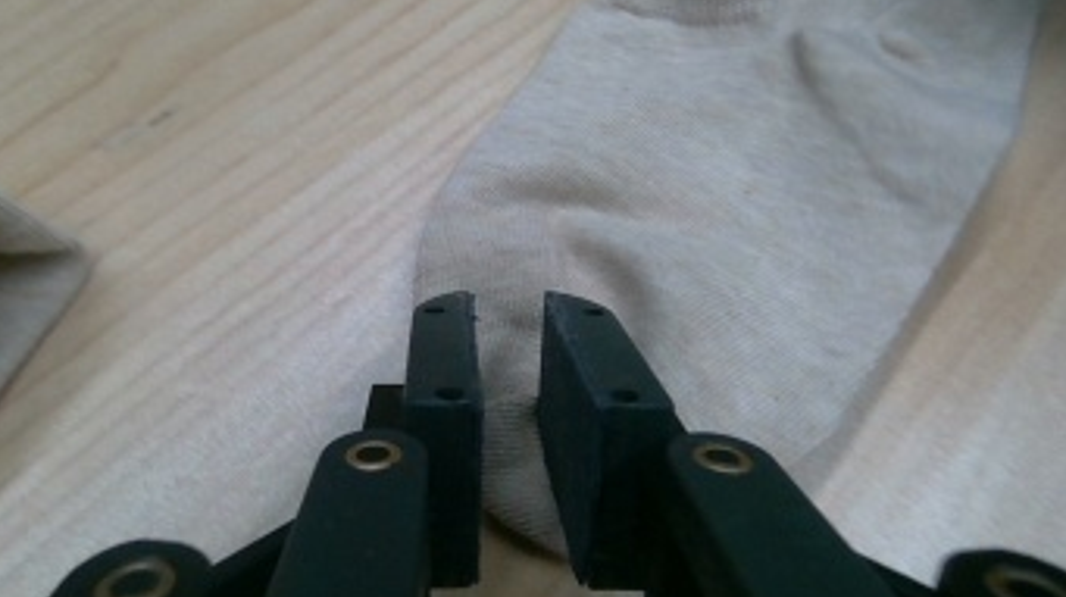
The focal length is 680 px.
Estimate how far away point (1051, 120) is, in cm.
13.7
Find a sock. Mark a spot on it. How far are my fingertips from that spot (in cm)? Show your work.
Where the fingertips would meet: pixel (502, 351), depth ≈ 11.2 cm
Sock: pixel (723, 176), depth ≈ 12.1 cm
Ahead = object depth - fingertip depth = 12.1 - 11.2 = 0.9 cm
Right of the fingertips ≈ 4.1 cm
Down from the fingertips ≈ -3.1 cm
Distance = sqrt(ahead^2 + right^2 + down^2) = sqrt(0.9^2 + 4.1^2 + (-3.1)^2) = 5.2 cm
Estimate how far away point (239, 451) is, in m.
0.111
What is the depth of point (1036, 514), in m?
0.105
